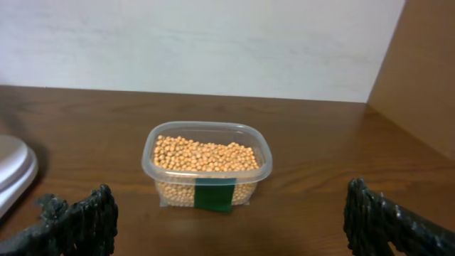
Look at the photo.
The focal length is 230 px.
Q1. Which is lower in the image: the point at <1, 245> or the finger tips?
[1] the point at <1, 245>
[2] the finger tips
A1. [1] the point at <1, 245>

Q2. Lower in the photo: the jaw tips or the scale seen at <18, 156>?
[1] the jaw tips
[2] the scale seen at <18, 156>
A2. [1] the jaw tips

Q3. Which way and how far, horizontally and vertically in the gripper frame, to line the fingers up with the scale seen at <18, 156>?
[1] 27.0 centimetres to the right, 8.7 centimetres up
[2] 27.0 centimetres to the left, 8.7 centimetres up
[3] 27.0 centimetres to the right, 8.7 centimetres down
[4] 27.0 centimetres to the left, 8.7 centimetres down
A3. [4] 27.0 centimetres to the left, 8.7 centimetres down

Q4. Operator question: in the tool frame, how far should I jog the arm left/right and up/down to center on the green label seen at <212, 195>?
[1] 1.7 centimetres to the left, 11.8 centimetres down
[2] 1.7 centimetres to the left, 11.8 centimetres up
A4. [1] 1.7 centimetres to the left, 11.8 centimetres down

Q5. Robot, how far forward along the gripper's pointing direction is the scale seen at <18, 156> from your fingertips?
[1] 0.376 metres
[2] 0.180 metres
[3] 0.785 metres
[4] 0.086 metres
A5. [2] 0.180 metres

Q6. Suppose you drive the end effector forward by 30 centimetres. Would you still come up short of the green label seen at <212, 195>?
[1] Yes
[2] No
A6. [2] No

